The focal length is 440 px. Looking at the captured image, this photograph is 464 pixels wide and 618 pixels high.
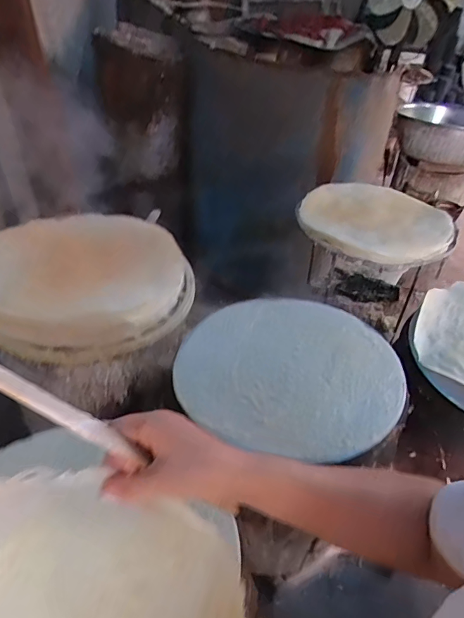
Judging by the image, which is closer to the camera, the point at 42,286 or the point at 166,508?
the point at 166,508

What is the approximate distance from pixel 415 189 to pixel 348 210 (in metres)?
1.416

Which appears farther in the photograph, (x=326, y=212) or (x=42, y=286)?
(x=326, y=212)

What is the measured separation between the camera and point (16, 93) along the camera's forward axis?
4.208 ft

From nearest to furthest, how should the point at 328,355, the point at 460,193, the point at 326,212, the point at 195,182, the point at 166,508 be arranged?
the point at 166,508 < the point at 328,355 < the point at 326,212 < the point at 195,182 < the point at 460,193

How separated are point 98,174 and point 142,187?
121.9cm

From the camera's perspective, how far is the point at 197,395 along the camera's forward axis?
670mm

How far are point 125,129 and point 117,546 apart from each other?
1974mm

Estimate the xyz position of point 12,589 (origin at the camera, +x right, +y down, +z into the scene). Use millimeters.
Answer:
(-156, 199, 296)

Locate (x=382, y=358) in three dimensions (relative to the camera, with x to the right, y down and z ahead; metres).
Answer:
(0.260, 0.087, 0.748)

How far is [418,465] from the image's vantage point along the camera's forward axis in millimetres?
854

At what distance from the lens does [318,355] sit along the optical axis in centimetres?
75.1

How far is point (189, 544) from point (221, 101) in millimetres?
1594

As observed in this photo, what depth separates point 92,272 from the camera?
34.75 inches

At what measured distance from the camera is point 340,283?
1.320 m

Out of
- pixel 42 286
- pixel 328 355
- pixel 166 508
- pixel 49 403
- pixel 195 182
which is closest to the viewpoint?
pixel 49 403

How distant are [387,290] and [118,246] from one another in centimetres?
74.0

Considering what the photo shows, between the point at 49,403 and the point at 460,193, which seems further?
the point at 460,193

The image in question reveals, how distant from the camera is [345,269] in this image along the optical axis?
1.363 metres

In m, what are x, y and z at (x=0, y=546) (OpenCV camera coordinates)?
(-0.162, 0.167, 0.297)

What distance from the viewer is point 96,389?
768 millimetres

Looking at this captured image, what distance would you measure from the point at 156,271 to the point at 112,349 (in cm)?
19.6

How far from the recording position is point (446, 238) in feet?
3.608
